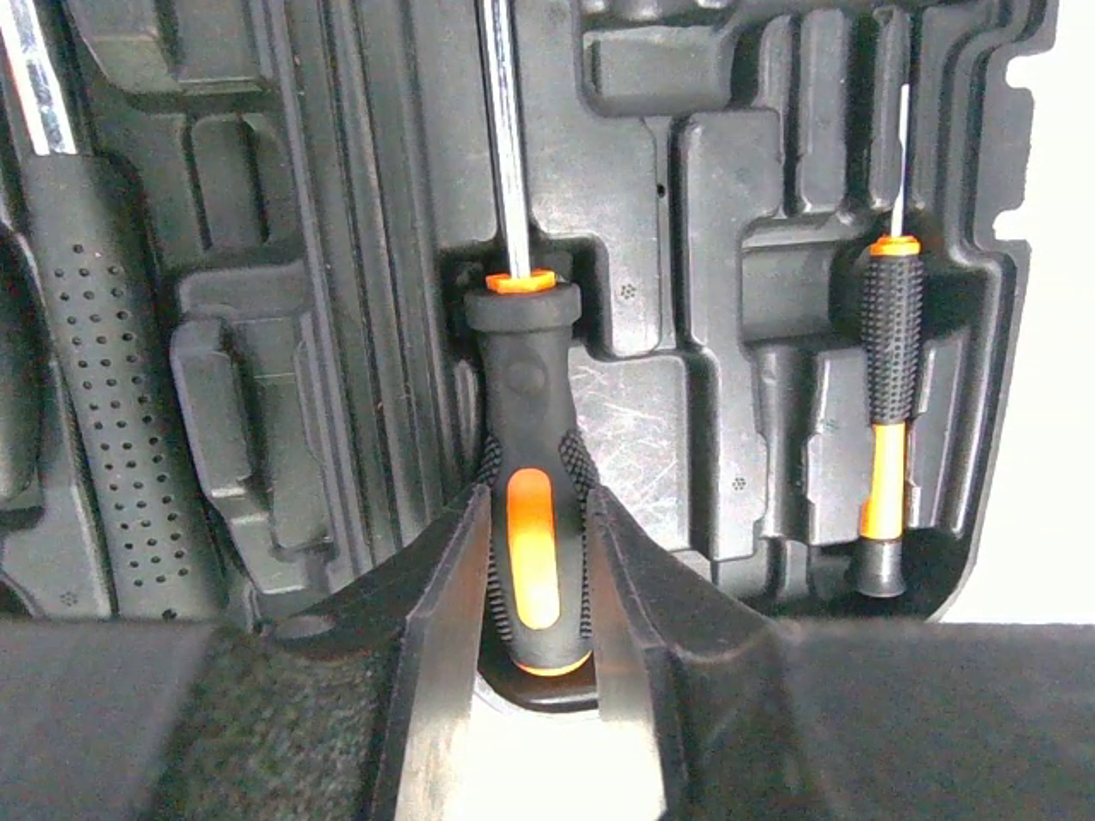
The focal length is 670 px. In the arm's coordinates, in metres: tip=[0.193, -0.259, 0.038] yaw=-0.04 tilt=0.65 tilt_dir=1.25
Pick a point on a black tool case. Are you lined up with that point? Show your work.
Black tool case: at (298, 146)
Where the gripper would land if lowered straight down: (534, 502)
Gap right in the picture ≈ -0.044 m
Gap up in the picture ≈ 0.072 m
Picture right, in the arm's axes = (cos(yaw), sin(yaw)) = (cos(-0.04), sin(-0.04)) = (0.999, -0.040)
Picture up, in the arm's axes = (-sin(yaw), cos(yaw)) = (0.040, 0.999)
Move = gap right · picture right + gap up · picture up = -0.044 · (0.999, -0.040) + 0.072 · (0.040, 0.999) = (-0.041, 0.074) m
New position = tip + move = (0.193, -0.259) + (-0.041, 0.074) = (0.152, -0.185) m
Length of the move = √((-0.041)² + 0.074²) = 0.085 m
Lined up (within 0.02 m)? 0.085 ≥ 0.02, so no
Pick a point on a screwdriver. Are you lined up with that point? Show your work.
Screwdriver: at (538, 469)
Where the gripper would land if lowered straight down: (534, 502)
Gap right in the picture ≈ 0.000 m
Gap up in the picture ≈ 0.010 m
Picture right, in the arm's axes = (cos(yaw), sin(yaw)) = (cos(-0.04), sin(-0.04)) = (0.999, -0.040)
Picture up, in the arm's axes = (-sin(yaw), cos(yaw)) = (0.040, 0.999)
Move = gap right · picture right + gap up · picture up = 0.000 · (0.999, -0.040) + 0.010 · (0.040, 0.999) = (0.000, 0.010) m
New position = tip + move = (0.193, -0.259) + (0.000, 0.010) = (0.193, -0.249) m
Length of the move = √(0.000² + 0.010²) = 0.010 m
Lined up (within 0.02 m)? 0.010 < 0.02, so yes
